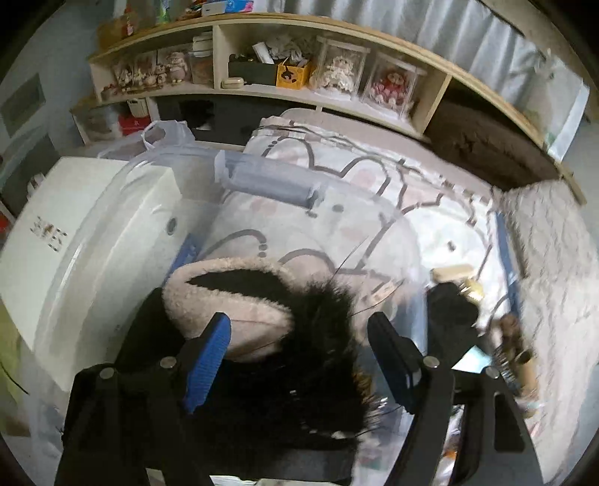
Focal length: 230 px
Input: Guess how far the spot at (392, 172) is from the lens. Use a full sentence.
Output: Looking through the camera, the spot at (392, 172) is about 46.9 cm away.
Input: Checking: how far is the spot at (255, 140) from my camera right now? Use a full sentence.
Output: The picture puts the spot at (255, 140) at a depth of 47.3 cm.
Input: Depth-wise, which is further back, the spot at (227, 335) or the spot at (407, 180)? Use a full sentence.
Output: In this photo, of the spot at (227, 335) and the spot at (407, 180), the more distant one is the spot at (407, 180).
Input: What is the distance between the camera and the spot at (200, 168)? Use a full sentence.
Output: From the viewpoint of this photo, the spot at (200, 168) is 19.0 cm away.
